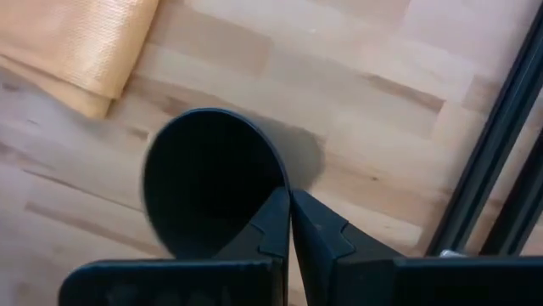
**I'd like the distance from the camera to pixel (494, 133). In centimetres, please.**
26.8

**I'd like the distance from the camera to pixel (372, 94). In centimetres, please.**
27.9

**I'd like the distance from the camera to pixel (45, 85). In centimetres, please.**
27.0

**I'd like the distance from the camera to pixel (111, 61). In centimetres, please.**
26.0

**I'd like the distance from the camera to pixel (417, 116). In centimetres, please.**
28.1

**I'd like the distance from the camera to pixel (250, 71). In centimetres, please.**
28.0

